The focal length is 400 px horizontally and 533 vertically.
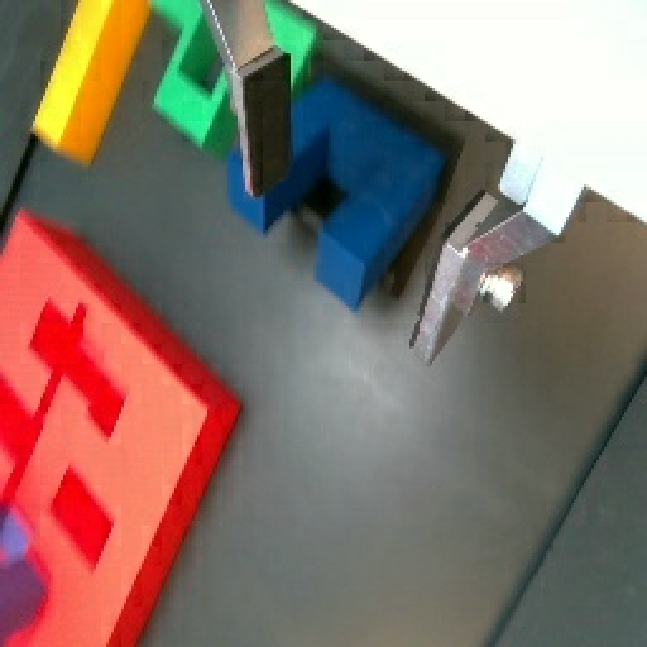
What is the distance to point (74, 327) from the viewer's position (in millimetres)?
321

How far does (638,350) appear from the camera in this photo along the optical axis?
247mm

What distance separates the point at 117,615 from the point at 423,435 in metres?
0.245

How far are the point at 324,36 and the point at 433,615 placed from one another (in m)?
0.341

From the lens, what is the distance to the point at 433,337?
5.28 inches

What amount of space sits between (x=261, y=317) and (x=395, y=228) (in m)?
0.140

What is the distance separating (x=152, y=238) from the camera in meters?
0.364

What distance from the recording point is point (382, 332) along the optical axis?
0.296 meters

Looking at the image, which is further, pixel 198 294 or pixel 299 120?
pixel 198 294

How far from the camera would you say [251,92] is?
12.4cm

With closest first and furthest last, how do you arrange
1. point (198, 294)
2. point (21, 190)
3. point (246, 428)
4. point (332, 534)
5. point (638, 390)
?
point (638, 390), point (332, 534), point (246, 428), point (198, 294), point (21, 190)

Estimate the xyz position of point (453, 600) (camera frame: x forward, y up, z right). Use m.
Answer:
(0.270, -0.141, 0.095)

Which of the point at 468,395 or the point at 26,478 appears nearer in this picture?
the point at 468,395

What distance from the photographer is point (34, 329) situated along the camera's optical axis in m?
0.329

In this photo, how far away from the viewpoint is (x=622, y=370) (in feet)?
0.815

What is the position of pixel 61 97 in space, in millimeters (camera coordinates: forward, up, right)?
(359, 157, -233)

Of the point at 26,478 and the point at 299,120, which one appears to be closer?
the point at 299,120

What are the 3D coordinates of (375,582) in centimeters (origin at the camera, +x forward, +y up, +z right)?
(28.6, -14.0, 4.3)

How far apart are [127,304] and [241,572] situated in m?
0.192

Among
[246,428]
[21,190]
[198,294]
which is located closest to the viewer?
[246,428]

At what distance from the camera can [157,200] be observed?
0.365 meters

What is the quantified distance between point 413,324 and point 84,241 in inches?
12.68

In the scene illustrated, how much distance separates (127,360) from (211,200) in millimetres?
124
